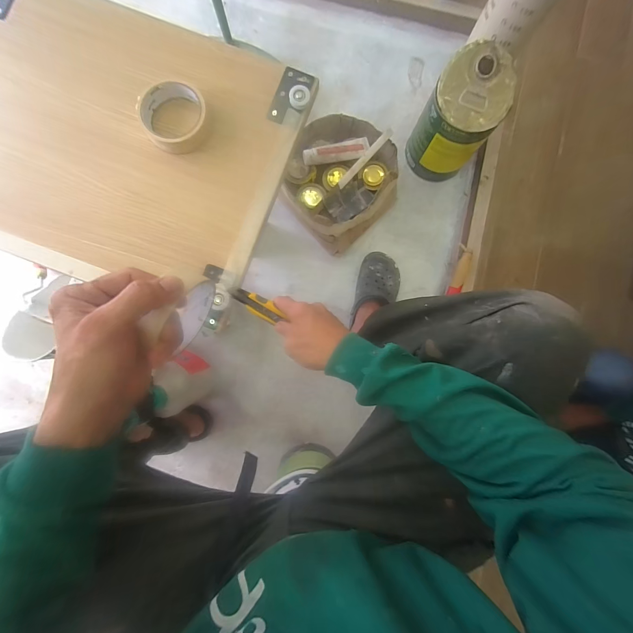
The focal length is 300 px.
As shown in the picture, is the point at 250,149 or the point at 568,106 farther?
the point at 568,106

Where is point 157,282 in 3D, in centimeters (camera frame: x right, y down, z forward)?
(-11.4, -2.5, 21.3)

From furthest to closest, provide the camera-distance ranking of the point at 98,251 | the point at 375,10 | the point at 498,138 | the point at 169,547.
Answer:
the point at 375,10, the point at 498,138, the point at 98,251, the point at 169,547

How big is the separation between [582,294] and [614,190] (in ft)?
1.242

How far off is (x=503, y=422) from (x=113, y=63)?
2.190 ft

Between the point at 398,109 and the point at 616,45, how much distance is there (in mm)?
1255

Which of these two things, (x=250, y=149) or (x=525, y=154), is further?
(x=525, y=154)

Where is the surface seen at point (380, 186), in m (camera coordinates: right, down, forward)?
(0.149, -0.301, 0.687)

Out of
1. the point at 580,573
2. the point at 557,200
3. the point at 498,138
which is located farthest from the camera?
the point at 557,200

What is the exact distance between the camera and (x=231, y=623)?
0.298 metres

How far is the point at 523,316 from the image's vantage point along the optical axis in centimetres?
30.8

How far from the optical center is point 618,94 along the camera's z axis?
1.190 m

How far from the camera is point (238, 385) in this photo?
2.453 feet

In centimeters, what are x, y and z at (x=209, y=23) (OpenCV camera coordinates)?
(-29.9, -81.8, 82.7)

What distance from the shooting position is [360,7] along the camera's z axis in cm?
83.1

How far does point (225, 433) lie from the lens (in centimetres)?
74.0

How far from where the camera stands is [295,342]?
0.340 meters

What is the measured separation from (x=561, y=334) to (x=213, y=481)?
2.497ft

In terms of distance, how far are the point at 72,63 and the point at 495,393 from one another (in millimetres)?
696

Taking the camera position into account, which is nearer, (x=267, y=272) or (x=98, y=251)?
(x=98, y=251)

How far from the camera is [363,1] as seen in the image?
82.9 cm

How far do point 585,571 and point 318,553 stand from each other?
0.684 feet

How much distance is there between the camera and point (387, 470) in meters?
0.385
